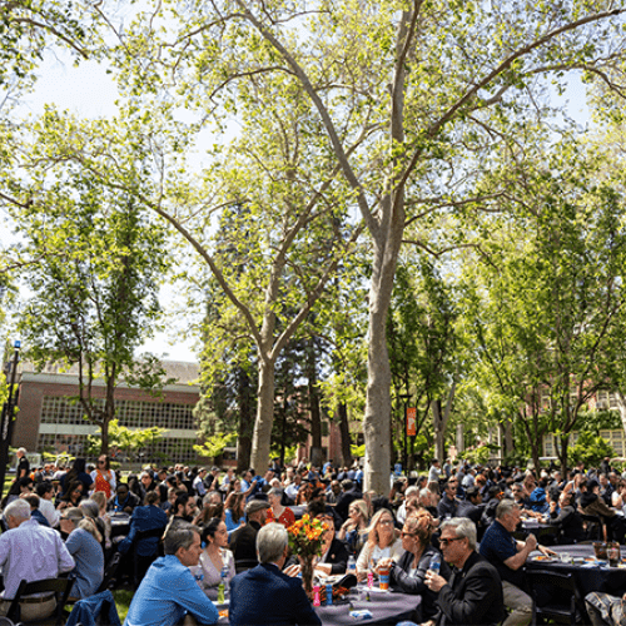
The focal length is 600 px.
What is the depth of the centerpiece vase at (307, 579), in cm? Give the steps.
Edge pixels: (310, 555), (308, 597)
Actual size ≈ 38.8 cm
Apparent size = √((310 − 308)² + (597 − 555)²) = 42 px
Depth = focal length × actual size / apparent size = 600 × 38.8 / 42 = 554.3 cm
